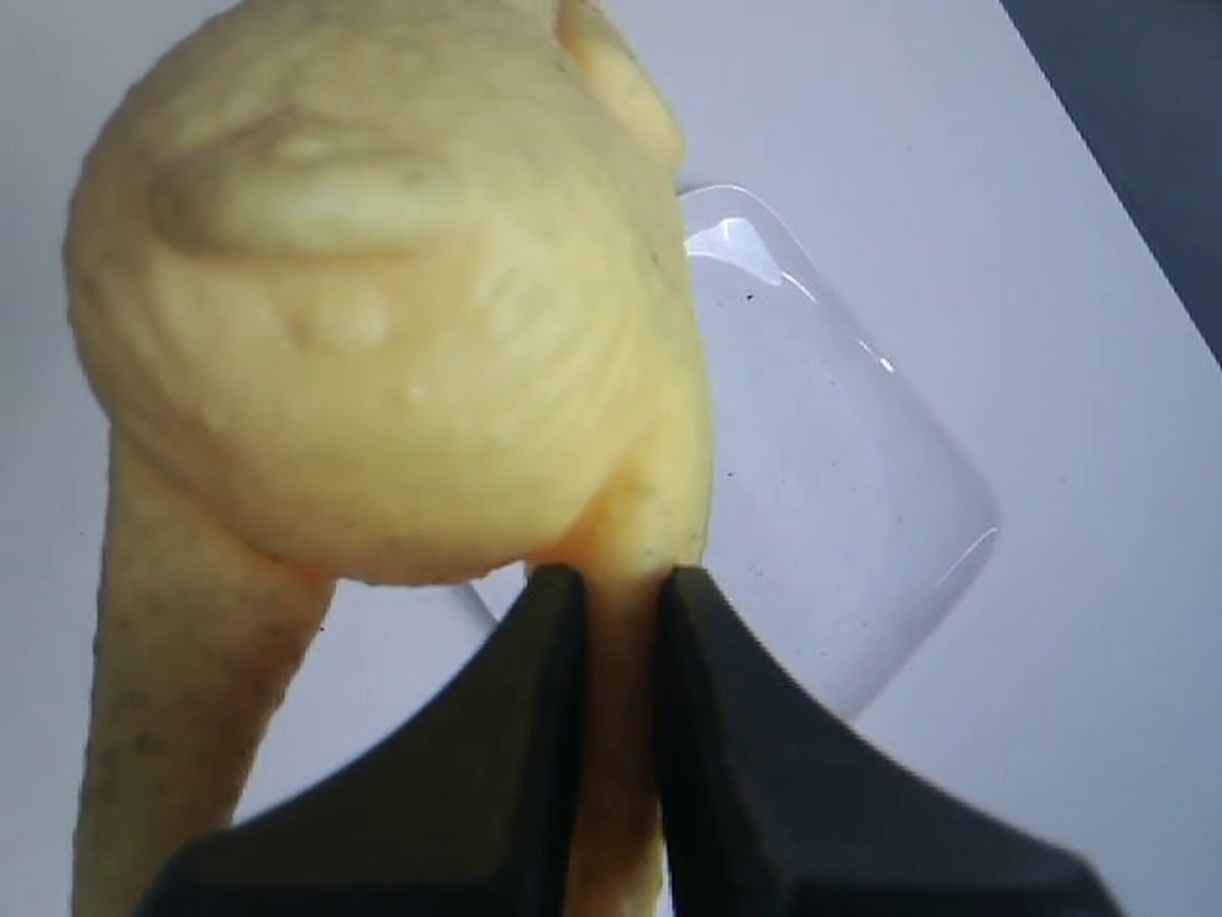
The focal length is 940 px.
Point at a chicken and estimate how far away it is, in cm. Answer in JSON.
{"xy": [375, 266], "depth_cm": 9.5}
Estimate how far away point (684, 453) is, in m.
0.122
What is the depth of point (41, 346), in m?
0.364
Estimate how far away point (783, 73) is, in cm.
54.9
